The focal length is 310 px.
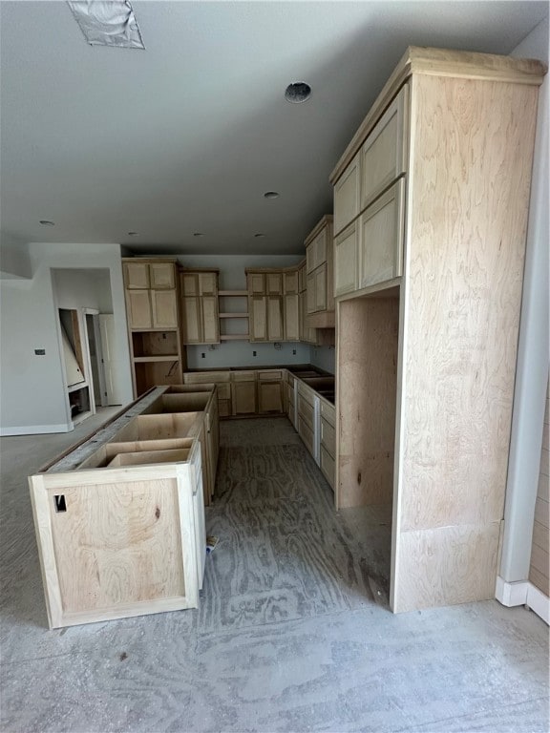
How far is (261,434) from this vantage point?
4.45 meters

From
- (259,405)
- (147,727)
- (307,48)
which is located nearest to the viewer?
(147,727)

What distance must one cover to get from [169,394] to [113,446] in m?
1.54

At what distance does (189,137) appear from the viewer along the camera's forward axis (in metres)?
2.08

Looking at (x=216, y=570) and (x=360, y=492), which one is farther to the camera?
(x=360, y=492)

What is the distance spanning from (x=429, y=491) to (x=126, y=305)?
4.58 m

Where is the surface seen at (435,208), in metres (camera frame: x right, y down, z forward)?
(0.71, -0.70, 1.38)

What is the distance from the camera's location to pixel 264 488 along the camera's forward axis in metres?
2.98

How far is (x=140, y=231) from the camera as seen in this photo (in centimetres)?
406

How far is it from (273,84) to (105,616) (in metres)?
2.93

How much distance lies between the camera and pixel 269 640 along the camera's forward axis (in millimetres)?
1529

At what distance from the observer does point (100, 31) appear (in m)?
1.32

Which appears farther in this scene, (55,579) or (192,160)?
(192,160)

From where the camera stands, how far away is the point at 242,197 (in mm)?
3020

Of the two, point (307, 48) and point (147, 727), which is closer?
point (147, 727)

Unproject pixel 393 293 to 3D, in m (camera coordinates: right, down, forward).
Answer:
(0.81, -0.50, 2.12)

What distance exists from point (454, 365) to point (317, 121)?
168 centimetres

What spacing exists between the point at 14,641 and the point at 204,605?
36.7 inches

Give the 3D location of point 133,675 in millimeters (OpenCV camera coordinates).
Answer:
(-629, 1370, 1387)

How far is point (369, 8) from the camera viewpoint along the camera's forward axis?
4.08ft

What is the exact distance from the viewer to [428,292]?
144 cm

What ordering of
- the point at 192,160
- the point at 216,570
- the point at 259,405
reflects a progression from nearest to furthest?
the point at 216,570
the point at 192,160
the point at 259,405

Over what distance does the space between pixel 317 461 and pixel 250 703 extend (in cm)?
214
